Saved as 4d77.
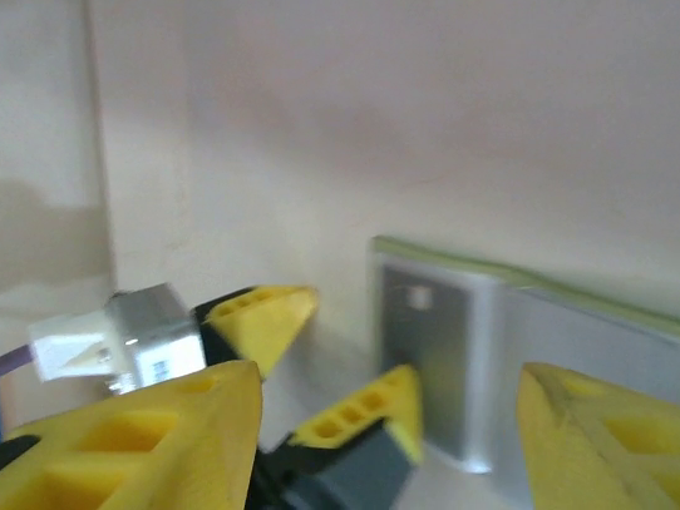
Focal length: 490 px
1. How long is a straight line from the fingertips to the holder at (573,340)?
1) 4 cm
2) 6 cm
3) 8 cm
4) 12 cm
4
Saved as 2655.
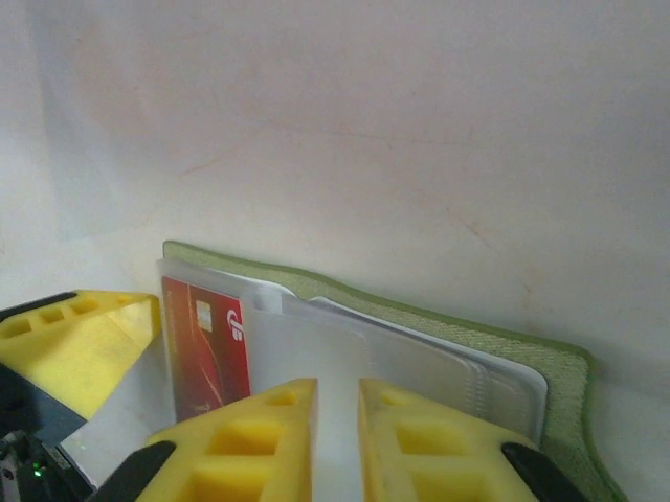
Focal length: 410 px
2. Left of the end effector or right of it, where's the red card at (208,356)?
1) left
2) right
1
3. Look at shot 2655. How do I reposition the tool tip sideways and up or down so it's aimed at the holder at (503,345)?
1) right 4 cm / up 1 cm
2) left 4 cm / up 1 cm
1
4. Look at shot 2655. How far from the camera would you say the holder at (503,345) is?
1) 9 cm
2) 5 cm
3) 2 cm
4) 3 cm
1
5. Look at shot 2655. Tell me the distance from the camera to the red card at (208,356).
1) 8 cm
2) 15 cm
2
